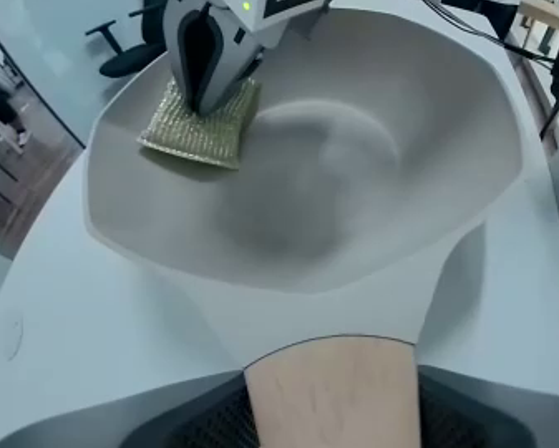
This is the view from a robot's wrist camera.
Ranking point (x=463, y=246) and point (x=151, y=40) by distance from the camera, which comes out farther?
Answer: point (x=151, y=40)
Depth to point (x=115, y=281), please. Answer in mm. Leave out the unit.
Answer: 224
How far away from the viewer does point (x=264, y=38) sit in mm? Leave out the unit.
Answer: 153
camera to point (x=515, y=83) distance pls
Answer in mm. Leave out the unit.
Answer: 258
